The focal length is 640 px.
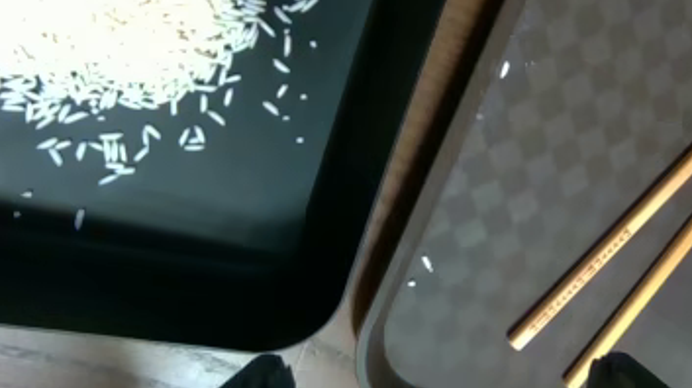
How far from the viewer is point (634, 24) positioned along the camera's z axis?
9.61 inches

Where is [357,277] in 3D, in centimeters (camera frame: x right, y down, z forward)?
(0.6, 3.4, 26.3)

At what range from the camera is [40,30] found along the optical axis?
8.15 inches

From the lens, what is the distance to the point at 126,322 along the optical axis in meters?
0.21

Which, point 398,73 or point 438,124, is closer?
point 398,73

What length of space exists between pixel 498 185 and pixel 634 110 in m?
0.07

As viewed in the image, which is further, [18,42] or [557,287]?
[557,287]

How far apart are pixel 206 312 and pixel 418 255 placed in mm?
85

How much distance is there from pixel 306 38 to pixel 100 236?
0.324 ft

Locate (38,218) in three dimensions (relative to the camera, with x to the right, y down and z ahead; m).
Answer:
(-0.101, 0.008, 0.228)

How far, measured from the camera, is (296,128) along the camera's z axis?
23.3 centimetres

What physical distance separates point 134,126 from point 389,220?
10.0cm

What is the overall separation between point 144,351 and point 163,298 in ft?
0.13

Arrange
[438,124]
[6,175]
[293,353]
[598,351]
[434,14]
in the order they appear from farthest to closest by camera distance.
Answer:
[598,351] → [293,353] → [438,124] → [6,175] → [434,14]

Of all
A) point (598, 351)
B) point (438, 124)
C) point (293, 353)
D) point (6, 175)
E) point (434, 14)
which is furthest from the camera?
point (598, 351)

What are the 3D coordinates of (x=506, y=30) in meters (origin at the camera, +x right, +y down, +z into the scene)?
(0.061, -0.062, 0.232)

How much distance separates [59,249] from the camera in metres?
0.23

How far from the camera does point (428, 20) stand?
194 mm

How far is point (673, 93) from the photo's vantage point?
259 mm

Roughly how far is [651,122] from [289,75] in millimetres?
157

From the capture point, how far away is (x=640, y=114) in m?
0.26

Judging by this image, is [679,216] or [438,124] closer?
[438,124]

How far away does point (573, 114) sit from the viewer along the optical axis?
25.3 centimetres
